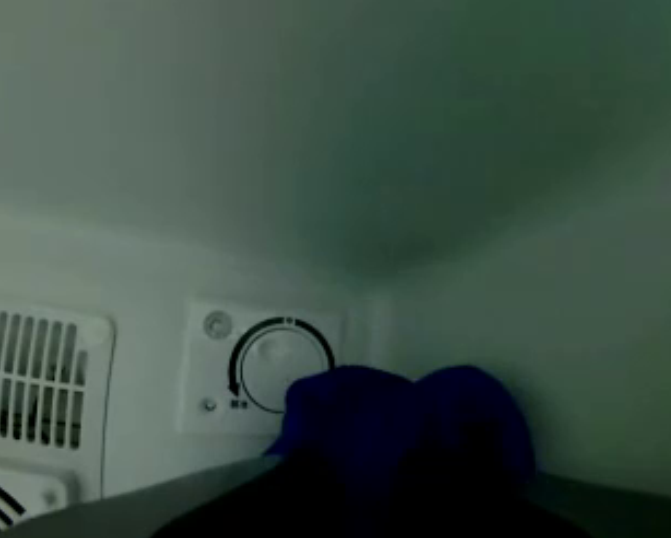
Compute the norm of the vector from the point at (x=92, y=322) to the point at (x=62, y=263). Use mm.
About 27 mm
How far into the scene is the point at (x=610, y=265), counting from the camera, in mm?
About 67 mm
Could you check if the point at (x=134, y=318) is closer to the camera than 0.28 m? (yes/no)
Yes
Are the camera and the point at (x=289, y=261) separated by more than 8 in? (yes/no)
No
